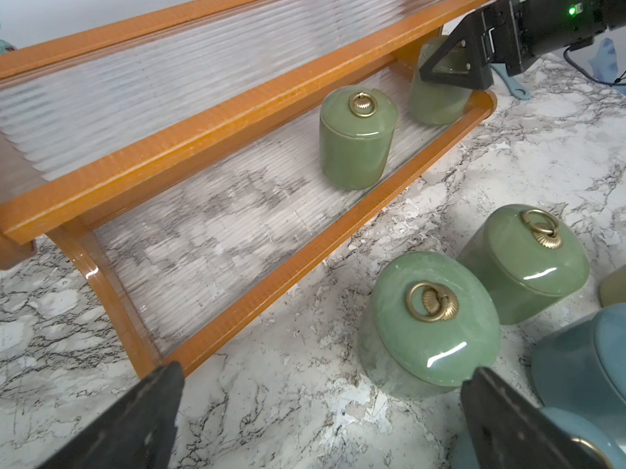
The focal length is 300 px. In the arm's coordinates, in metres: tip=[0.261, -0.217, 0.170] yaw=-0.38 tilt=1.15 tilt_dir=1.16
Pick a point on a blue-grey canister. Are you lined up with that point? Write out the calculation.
Blue-grey canister: pixel (623, 368)
Where the gripper would land, going straight down: (305, 427)
Error right in the image ≈ 0.190 m
Error up in the image ≈ 0.021 m
Image right, in the arm's axes = (cos(yaw), sin(yaw)) = (cos(-0.38), sin(-0.38)) = (0.929, -0.371)
Image up, in the arm's axes = (-sin(yaw), cos(yaw)) = (0.371, 0.929)
Move = error right × image right + error up × image up = 0.190 × (0.929, -0.371) + 0.021 × (0.371, 0.929) = (0.184, -0.051) m
Target = tip + move = (0.261, -0.217) + (0.184, -0.051) = (0.445, -0.268) m
Length of the move = √(0.184² + (-0.051)²) = 0.191 m
Lined up (within 0.02 m)? 0.191 ≥ 0.02, so no
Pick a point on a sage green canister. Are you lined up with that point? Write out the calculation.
Sage green canister: pixel (525, 252)
Where the gripper would land, going straight down: (305, 427)
Error right in the image ≈ 0.156 m
Error up in the image ≈ 0.094 m
Image right, in the arm's axes = (cos(yaw), sin(yaw)) = (cos(-0.38), sin(-0.38)) = (0.929, -0.371)
Image up, in the arm's axes = (-sin(yaw), cos(yaw)) = (0.371, 0.929)
Move = error right × image right + error up × image up = 0.156 × (0.929, -0.371) + 0.094 × (0.371, 0.929) = (0.180, 0.029) m
Target = tip + move = (0.261, -0.217) + (0.180, 0.029) = (0.441, -0.188) m
Length of the move = √(0.180² + 0.029²) = 0.182 m
Lined up (within 0.02 m)? 0.182 ≥ 0.02, so no
